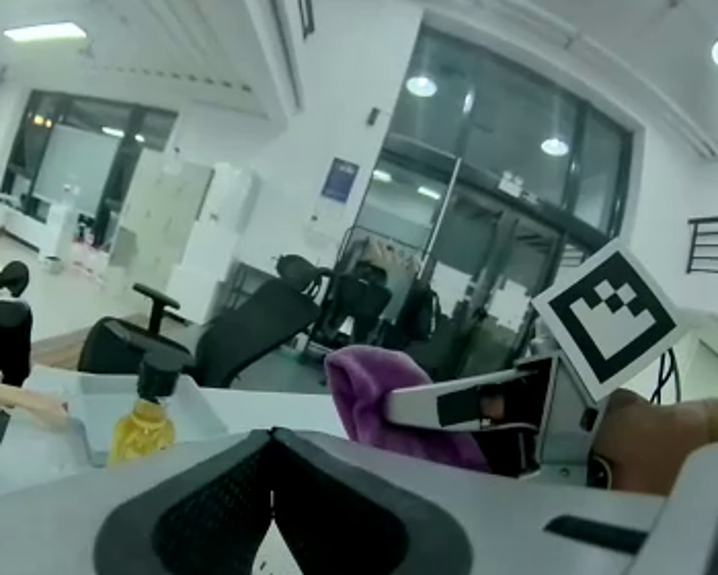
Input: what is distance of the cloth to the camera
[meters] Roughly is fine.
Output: about 0.2m
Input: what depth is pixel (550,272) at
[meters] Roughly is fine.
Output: about 4.0m
